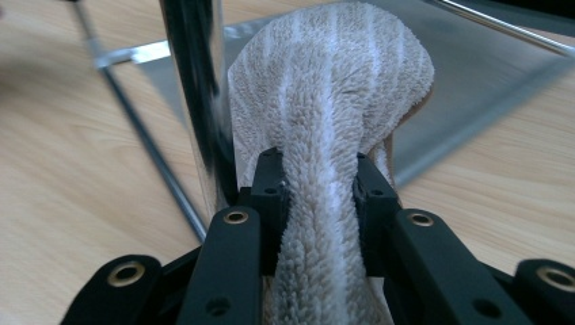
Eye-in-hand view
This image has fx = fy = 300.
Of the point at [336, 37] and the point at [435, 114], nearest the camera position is the point at [336, 37].
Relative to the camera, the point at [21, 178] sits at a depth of 18.6 cm.
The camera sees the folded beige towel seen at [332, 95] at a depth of 9.5 cm.
